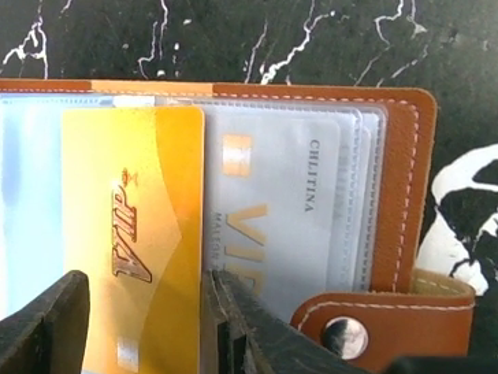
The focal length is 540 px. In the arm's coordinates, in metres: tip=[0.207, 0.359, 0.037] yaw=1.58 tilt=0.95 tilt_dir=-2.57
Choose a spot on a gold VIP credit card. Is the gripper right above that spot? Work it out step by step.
Gold VIP credit card: pixel (138, 247)
Spot straight below the gripper: (159, 274)
Offset right in the image ≈ -0.007 m
Offset up in the image ≈ 0.007 m
Image right, in the arm's axes = (cos(yaw), sin(yaw)) = (cos(1.58), sin(1.58)) = (-0.009, 1.000)
Image up, in the arm's axes = (-sin(yaw), cos(yaw)) = (-1.000, -0.009)
Move = offset right × image right + offset up × image up = -0.007 × (-0.009, 1.000) + 0.007 × (-1.000, -0.009) = (-0.007, -0.007) m
New position = tip + move = (0.207, 0.359) + (-0.007, -0.007) = (0.200, 0.352) m
Distance to move = √((-0.007)² + (-0.007)²) = 0.010 m
Lined up (within 0.02 m)? 0.010 < 0.02, so yes
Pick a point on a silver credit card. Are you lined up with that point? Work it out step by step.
Silver credit card: pixel (282, 215)
Spot straight below the gripper: (159, 274)
Offset right in the image ≈ 0.036 m
Offset up in the image ≈ 0.020 m
Image right, in the arm's axes = (cos(yaw), sin(yaw)) = (cos(1.58), sin(1.58)) = (-0.009, 1.000)
Image up, in the arm's axes = (-sin(yaw), cos(yaw)) = (-1.000, -0.009)
Move = offset right × image right + offset up × image up = 0.036 × (-0.009, 1.000) + 0.020 × (-1.000, -0.009) = (-0.020, 0.036) m
New position = tip + move = (0.207, 0.359) + (-0.020, 0.036) = (0.187, 0.395) m
Distance to move = √((-0.020)² + 0.036²) = 0.041 m
Lined up (within 0.02 m)? 0.041 ≥ 0.02, so no
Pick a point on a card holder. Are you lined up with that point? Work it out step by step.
Card holder: pixel (408, 188)
Spot straight below the gripper: (159, 274)
Offset right in the image ≈ 0.065 m
Offset up in the image ≈ 0.027 m
Image right, in the arm's axes = (cos(yaw), sin(yaw)) = (cos(1.58), sin(1.58)) = (-0.009, 1.000)
Image up, in the arm's axes = (-sin(yaw), cos(yaw)) = (-1.000, -0.009)
Move = offset right × image right + offset up × image up = 0.065 × (-0.009, 1.000) + 0.027 × (-1.000, -0.009) = (-0.028, 0.065) m
New position = tip + move = (0.207, 0.359) + (-0.028, 0.065) = (0.179, 0.424) m
Distance to move = √((-0.028)² + 0.065²) = 0.071 m
Lined up (within 0.02 m)? 0.071 ≥ 0.02, so no
